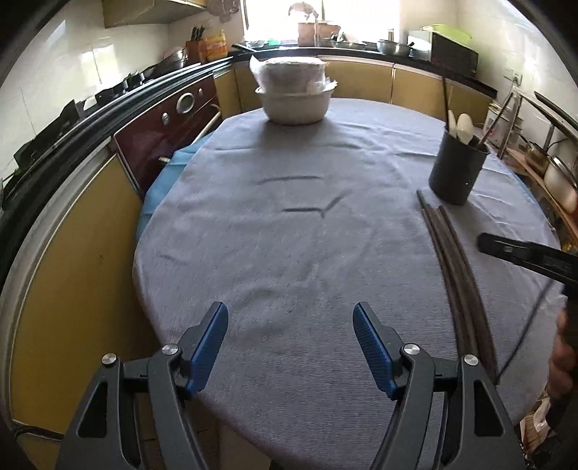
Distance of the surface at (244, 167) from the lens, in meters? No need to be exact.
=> 0.35 meters
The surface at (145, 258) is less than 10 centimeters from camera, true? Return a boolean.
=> false
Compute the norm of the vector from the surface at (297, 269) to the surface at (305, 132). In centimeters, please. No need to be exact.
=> 33 centimeters
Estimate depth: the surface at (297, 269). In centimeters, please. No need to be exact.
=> 22 centimeters
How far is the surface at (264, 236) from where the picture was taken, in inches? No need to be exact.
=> 10 inches
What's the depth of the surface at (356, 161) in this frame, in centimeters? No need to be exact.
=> 34 centimeters
